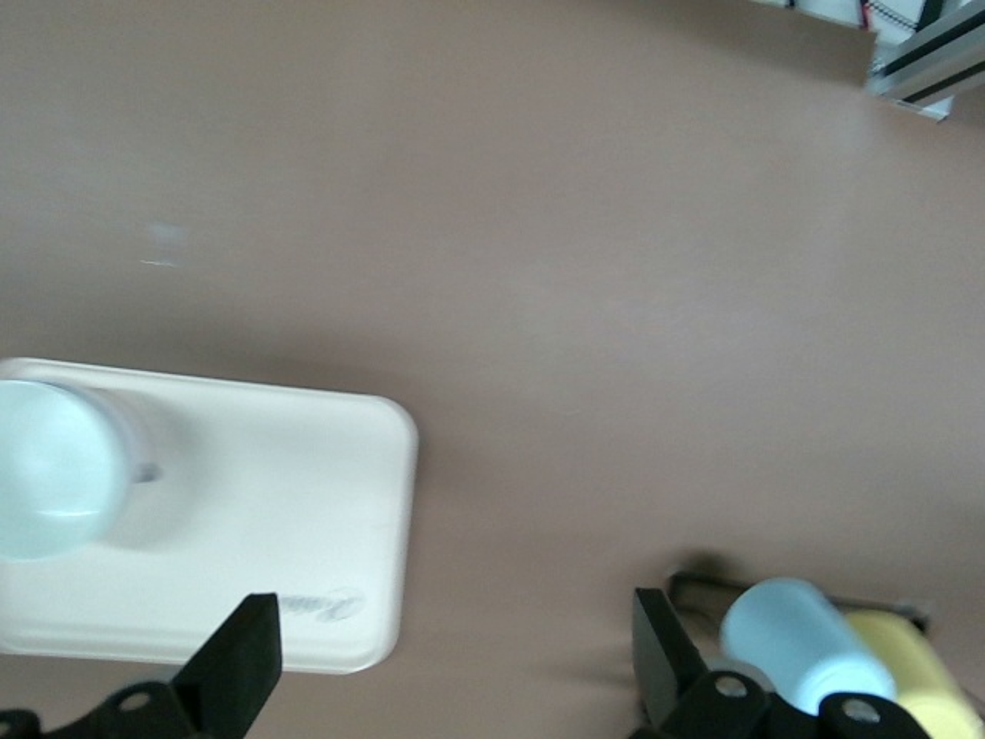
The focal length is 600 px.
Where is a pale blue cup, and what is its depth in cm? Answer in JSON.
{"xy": [59, 467], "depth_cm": 42.7}
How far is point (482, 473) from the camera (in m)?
0.471
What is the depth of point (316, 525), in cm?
46.3
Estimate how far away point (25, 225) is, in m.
0.421
